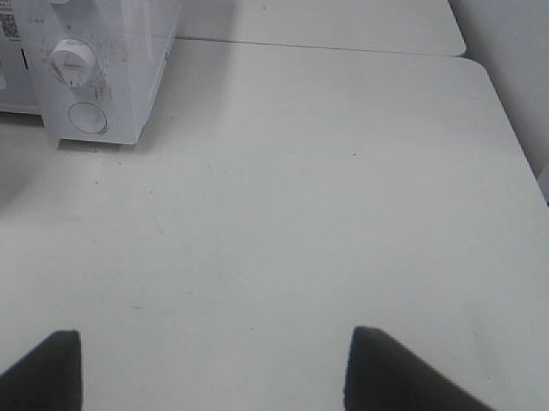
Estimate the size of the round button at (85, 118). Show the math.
True size ≈ 3.6 cm
Edge pixels: (69, 118), (105, 118)
Size in pixels = 105 - 69 = 36 px
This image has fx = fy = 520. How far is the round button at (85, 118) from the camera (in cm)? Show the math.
Depth = focal length * true size / size in pixels = 520 * 3.6 / 36 = 52.0 cm
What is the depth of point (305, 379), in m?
0.381
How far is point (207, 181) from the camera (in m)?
0.519
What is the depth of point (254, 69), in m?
0.657
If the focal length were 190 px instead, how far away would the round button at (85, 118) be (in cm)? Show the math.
Depth = focal length * true size / size in pixels = 190 * 3.6 / 36 = 19.0 cm
